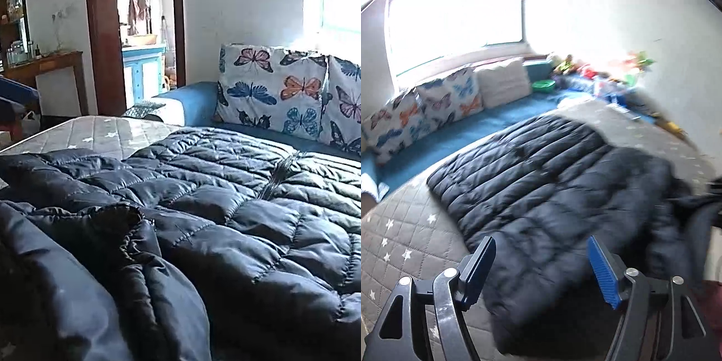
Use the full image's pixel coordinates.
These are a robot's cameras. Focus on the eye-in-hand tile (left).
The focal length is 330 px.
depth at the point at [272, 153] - 47.3 cm
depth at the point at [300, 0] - 154.0 cm
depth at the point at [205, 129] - 56.7 cm
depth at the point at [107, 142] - 62.7 cm
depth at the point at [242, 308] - 17.1 cm
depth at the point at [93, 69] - 249.9 cm
